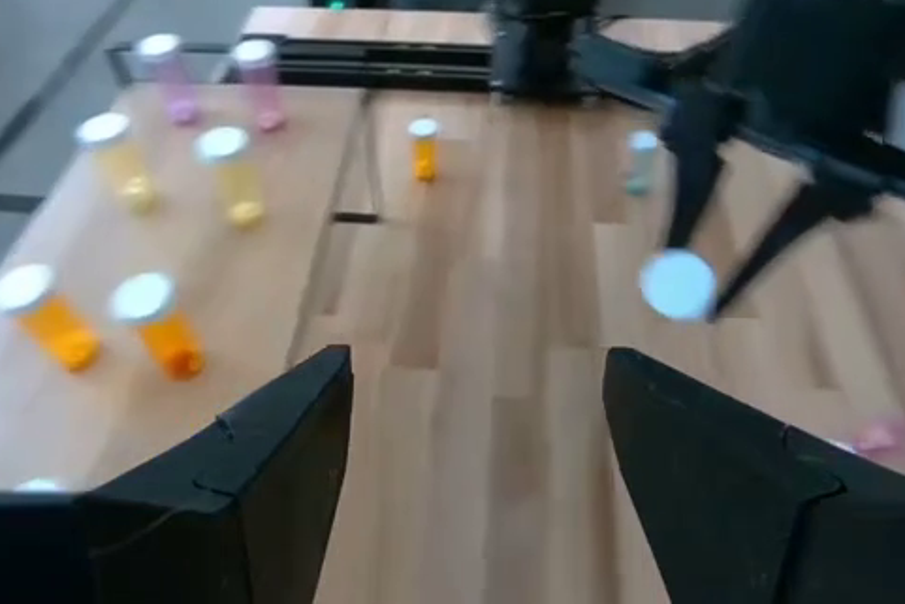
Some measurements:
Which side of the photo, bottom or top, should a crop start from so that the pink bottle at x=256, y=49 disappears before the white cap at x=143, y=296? top
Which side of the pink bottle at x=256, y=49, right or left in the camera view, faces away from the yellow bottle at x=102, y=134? right
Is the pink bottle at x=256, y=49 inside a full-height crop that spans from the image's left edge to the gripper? yes
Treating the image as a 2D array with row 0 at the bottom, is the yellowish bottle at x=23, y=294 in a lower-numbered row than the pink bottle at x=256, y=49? yes
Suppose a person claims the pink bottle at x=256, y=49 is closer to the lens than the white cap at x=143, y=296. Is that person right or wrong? wrong
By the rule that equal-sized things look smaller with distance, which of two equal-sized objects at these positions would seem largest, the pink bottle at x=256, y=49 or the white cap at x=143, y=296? the white cap
